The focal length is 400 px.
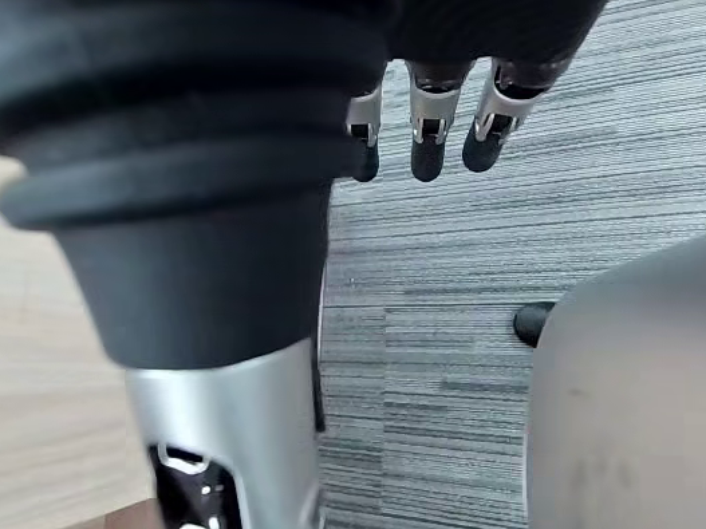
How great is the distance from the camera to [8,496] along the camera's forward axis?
0.833 ft

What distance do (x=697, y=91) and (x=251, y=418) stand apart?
2.495ft

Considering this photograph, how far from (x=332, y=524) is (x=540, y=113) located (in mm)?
725

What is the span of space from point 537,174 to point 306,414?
64.7 centimetres

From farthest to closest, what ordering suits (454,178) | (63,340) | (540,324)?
1. (454,178)
2. (540,324)
3. (63,340)

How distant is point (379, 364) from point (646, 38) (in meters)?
0.648

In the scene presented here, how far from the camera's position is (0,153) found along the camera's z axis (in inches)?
2.19

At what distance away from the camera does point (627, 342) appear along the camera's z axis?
0.142m

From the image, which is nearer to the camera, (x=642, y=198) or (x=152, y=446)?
(x=152, y=446)

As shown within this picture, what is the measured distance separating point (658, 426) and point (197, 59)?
15.3 cm

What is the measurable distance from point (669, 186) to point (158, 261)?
2.251ft

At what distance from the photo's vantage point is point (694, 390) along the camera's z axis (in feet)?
0.378

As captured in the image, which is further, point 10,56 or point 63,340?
point 63,340

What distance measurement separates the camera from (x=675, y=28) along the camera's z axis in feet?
1.922

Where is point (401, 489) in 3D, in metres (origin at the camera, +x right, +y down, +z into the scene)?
(0.071, 0.336, 0.590)

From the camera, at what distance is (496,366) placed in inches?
22.84

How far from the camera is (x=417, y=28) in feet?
0.229

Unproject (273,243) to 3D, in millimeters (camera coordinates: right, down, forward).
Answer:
(-11, -3, 58)

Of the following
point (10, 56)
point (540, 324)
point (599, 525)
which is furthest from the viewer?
point (540, 324)

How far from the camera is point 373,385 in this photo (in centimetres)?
64.4

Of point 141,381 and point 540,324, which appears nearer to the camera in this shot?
point 141,381

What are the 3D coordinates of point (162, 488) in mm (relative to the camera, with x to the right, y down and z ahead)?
(-30, 35, 63)

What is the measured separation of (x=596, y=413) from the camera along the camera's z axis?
5.61 inches
